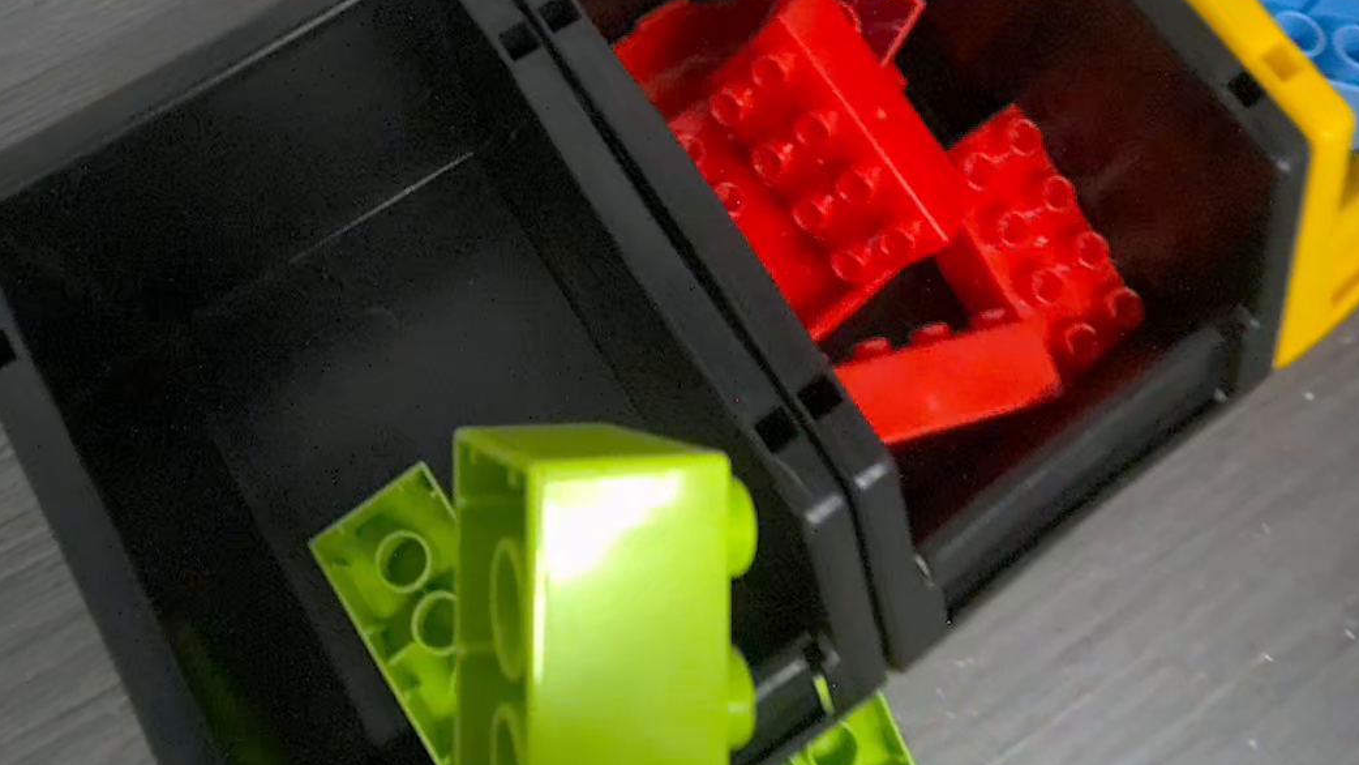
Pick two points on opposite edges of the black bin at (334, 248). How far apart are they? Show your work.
Physical span ≈ 12.1 cm
Opposite edges: (89, 605), (706, 292)
Span in pixels = sqrt((706 - 89)^2 + (605 - 292)^2) = 692 px
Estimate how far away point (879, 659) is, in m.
0.19
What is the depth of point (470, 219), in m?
0.25
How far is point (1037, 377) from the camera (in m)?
0.21
